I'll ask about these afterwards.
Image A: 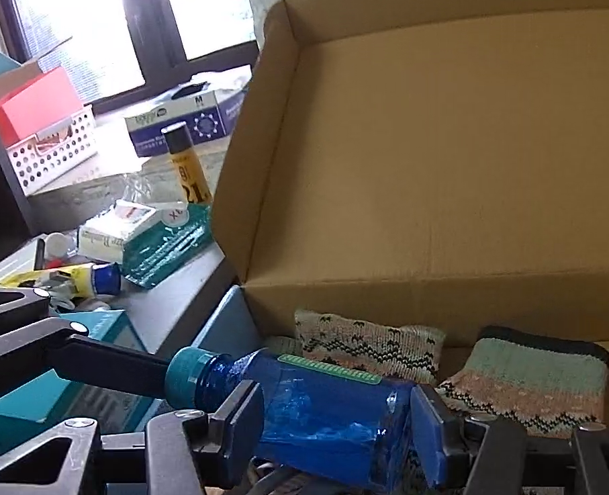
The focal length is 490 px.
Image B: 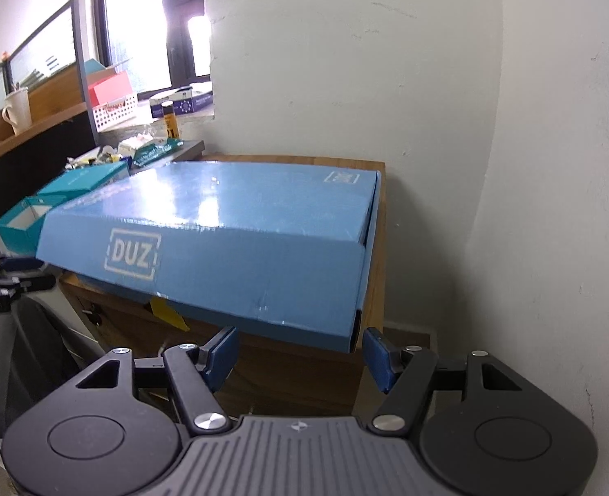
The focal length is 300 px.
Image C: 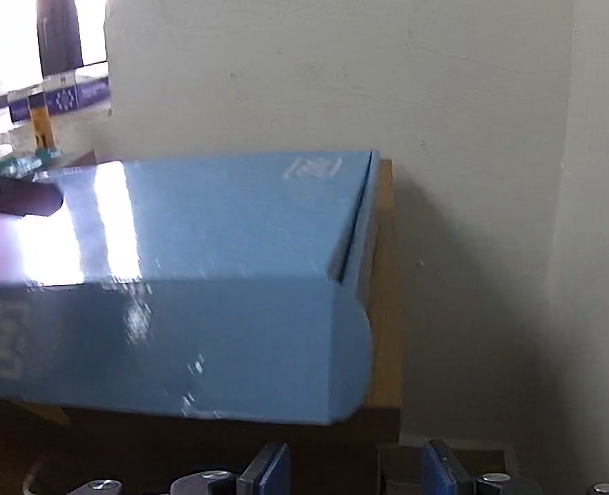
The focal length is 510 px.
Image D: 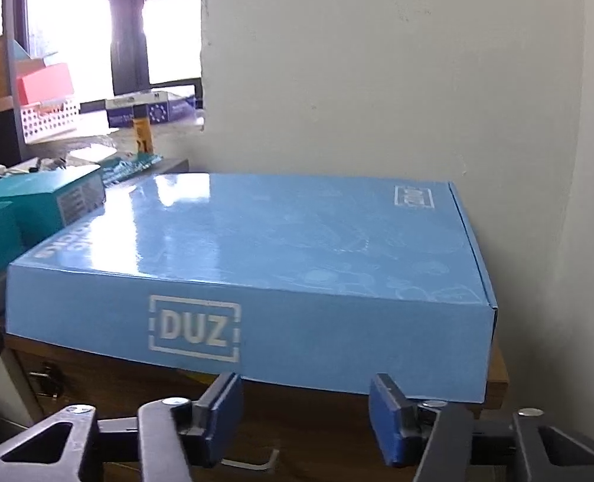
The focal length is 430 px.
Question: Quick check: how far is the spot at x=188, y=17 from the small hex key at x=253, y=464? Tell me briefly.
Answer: 1673 mm

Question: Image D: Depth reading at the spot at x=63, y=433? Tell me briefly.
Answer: I'd estimate 75 mm.

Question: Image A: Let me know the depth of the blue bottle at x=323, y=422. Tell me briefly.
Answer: 137 mm from the camera.

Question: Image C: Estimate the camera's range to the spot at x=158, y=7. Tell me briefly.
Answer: The spot at x=158, y=7 sits about 586 mm away.

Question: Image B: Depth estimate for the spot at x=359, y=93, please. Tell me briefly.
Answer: I'd say 504 mm.

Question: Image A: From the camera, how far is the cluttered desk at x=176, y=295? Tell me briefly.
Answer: Roughly 386 mm from the viewpoint.

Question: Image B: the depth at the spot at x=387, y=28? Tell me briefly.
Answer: Its depth is about 415 mm.

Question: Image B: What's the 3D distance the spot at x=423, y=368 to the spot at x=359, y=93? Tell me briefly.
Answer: It's about 538 mm.

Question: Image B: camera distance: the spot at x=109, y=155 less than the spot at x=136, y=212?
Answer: No

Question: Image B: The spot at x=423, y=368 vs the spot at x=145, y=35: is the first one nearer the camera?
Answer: Yes

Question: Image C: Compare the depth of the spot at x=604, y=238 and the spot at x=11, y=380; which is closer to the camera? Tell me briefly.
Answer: the spot at x=11, y=380

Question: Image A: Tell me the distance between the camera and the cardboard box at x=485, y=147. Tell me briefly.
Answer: I'd say 308 mm.

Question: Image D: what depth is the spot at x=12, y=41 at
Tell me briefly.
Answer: About 683 mm.

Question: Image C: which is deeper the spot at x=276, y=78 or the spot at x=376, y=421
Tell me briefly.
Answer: I think the spot at x=276, y=78.

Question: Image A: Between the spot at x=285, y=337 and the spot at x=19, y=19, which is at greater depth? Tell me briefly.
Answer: The spot at x=19, y=19 is the farther one.

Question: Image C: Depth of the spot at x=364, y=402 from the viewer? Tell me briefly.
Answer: Depth: 213 mm.

